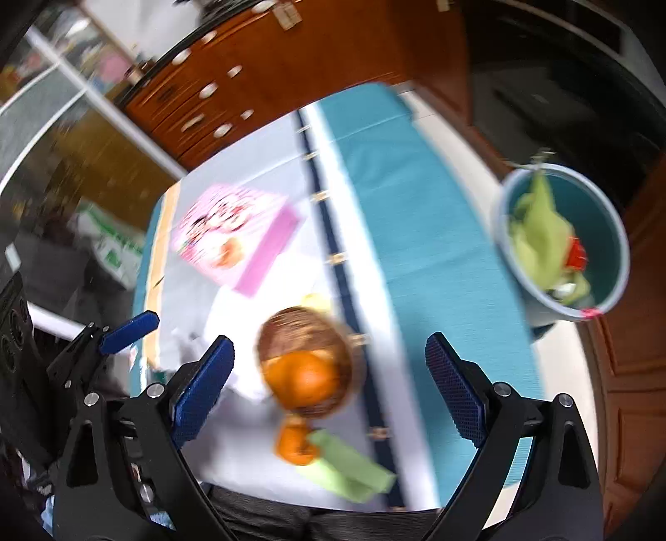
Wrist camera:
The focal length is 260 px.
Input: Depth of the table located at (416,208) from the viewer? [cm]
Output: 26.1 centimetres
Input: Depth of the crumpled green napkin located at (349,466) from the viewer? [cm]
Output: 16.2 centimetres
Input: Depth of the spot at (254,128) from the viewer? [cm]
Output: 109.6 centimetres
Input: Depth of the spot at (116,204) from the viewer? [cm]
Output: 104.0 centimetres
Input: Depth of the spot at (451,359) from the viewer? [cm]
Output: 8.6 centimetres
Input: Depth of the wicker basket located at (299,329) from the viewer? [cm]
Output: 23.9 centimetres
